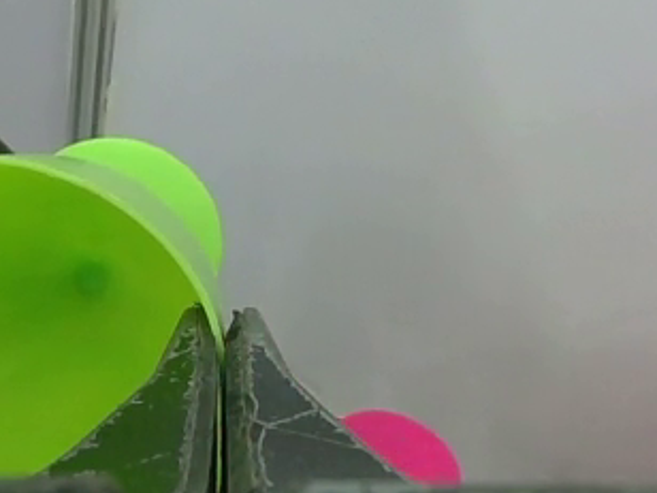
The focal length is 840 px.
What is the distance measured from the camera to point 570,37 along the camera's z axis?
58.0cm

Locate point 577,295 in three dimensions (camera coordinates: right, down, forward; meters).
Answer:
(0.183, 0.036, 0.644)

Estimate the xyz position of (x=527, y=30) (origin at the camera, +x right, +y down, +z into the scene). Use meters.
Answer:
(0.137, -0.150, 0.595)

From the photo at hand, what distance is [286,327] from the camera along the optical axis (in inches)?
33.23

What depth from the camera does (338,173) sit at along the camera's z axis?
2.423 feet

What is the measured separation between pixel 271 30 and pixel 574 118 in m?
0.275

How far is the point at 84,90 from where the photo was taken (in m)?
0.886

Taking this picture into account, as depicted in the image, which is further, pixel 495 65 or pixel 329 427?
pixel 495 65

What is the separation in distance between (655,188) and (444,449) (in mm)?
237

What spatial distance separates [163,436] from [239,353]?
0.102 ft

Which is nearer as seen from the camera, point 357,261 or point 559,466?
point 559,466

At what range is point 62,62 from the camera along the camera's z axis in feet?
2.822

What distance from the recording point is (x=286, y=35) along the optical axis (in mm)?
720

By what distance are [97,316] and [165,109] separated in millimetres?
692

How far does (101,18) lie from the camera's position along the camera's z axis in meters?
0.840

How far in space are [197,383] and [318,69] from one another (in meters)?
0.631

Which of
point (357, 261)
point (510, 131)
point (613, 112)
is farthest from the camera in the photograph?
point (357, 261)

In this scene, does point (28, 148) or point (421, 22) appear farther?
point (28, 148)

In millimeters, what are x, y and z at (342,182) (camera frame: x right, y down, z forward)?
(10, -56, 740)

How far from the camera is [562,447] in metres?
0.699

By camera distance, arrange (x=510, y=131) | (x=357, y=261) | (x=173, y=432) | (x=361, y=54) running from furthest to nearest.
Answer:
(x=357, y=261)
(x=361, y=54)
(x=510, y=131)
(x=173, y=432)

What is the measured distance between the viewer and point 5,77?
2.638 ft

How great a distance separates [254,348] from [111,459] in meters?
0.041
